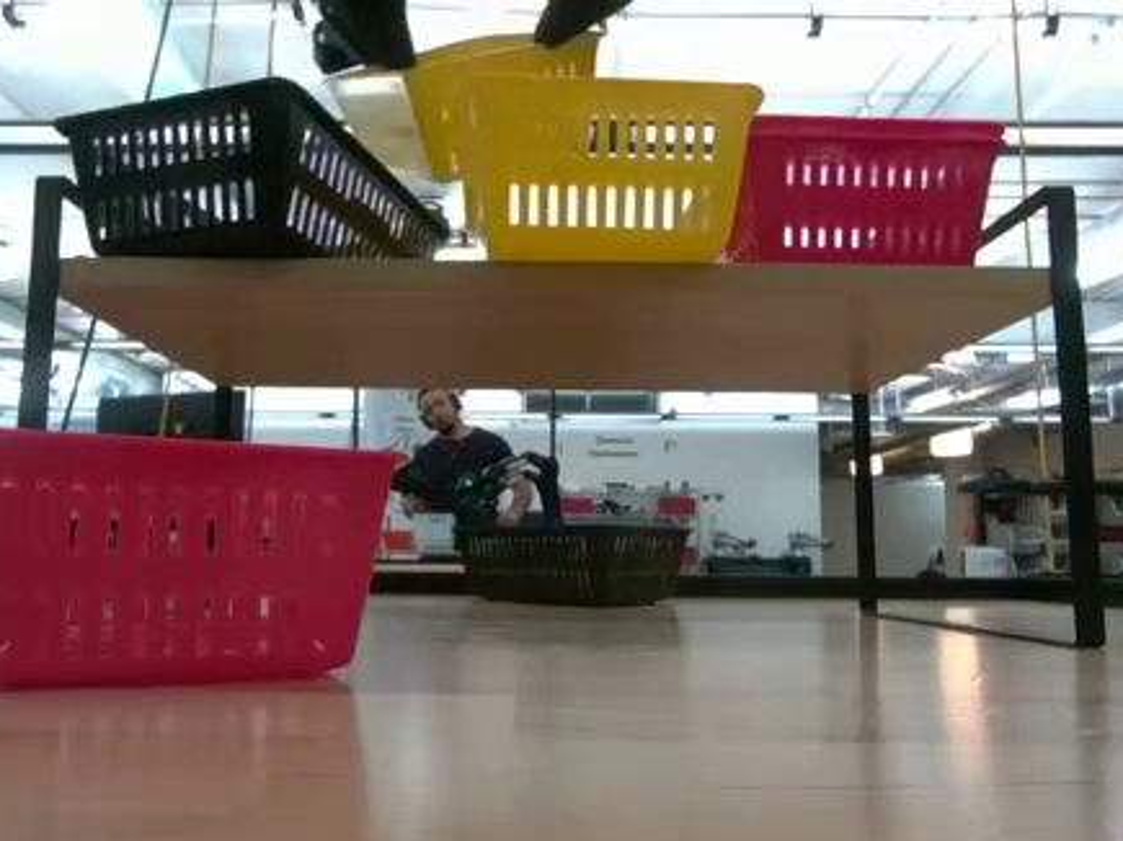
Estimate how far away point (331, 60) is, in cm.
60.5
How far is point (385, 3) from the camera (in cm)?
50.8
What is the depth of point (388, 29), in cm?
50.8
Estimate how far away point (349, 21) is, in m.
0.528
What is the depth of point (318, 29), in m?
0.573
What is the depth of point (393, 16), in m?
0.508
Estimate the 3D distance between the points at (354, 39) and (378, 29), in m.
0.029
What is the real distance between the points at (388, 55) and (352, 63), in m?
0.110
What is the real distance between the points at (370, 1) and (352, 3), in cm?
1.3
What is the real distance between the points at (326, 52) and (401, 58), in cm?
10.0
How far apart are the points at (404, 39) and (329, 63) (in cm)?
10.8
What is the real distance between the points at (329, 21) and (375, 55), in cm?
4.3
